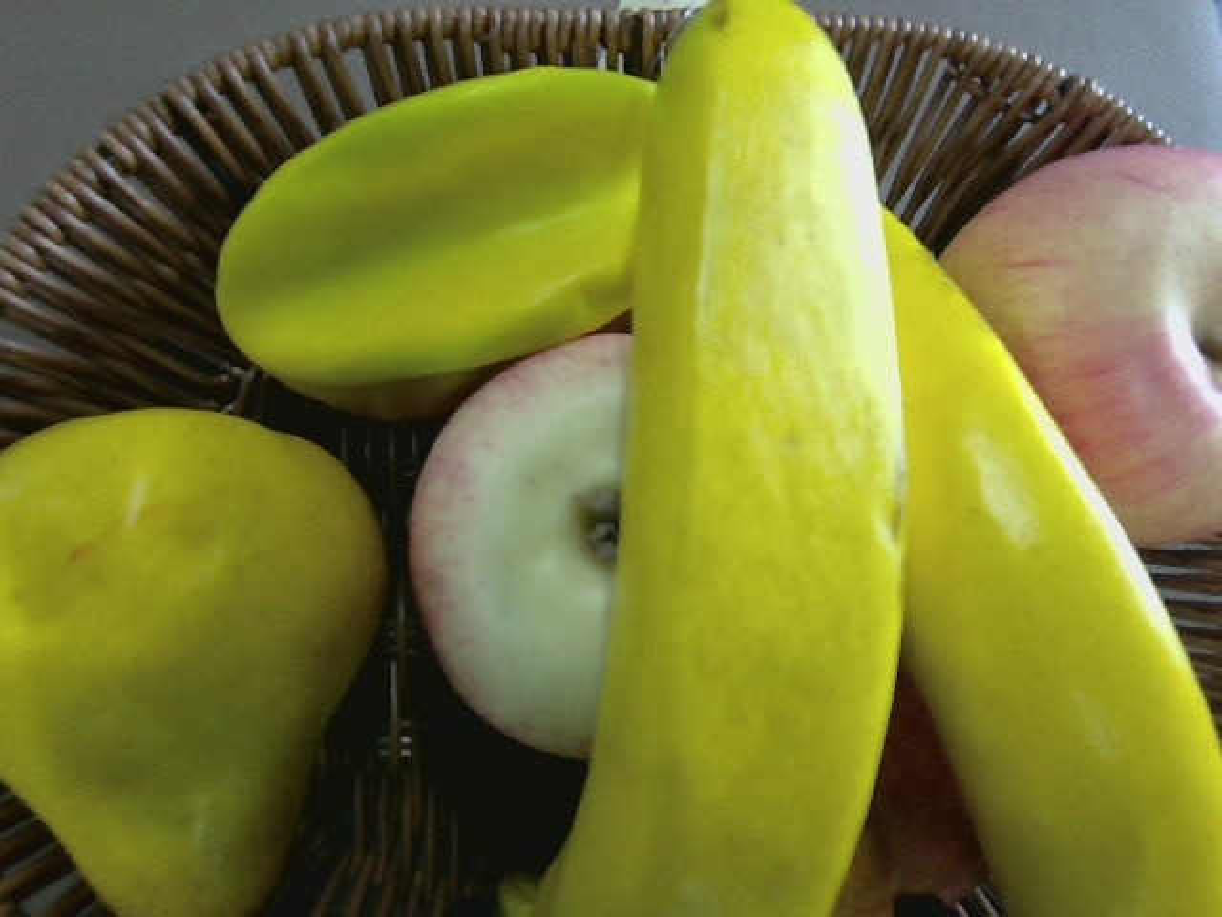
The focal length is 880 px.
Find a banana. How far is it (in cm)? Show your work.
Location: (753, 644)
Edge pixels: (627, 451), (902, 500)
Apparent size = √((902 - 627)² + (500 - 451)²) = 279 px
Real size ≈ 3.7 cm
Distance from the camera = focal length × real size / apparent size = 880 × 3.7 / 279 = 11.7 cm
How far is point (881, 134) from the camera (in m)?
0.221
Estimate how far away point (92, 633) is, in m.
0.126
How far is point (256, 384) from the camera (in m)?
0.206
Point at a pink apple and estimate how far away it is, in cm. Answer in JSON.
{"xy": [1089, 262], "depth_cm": 16.0}
